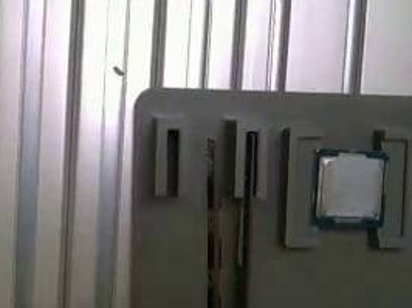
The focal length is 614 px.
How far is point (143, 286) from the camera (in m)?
0.30
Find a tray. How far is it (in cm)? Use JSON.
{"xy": [183, 121], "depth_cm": 27.4}
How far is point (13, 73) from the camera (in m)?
0.29
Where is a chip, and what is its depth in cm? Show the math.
Pixel: (352, 189)
Opposite edges: (348, 223), (351, 152)
Apparent size = √((351 - 348)² + (223 - 152)²) = 71 px
Real size ≈ 3.4 cm
Depth = focal length × real size / apparent size = 614 × 3.4 / 71 = 29.4 cm
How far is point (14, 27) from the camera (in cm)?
29.1
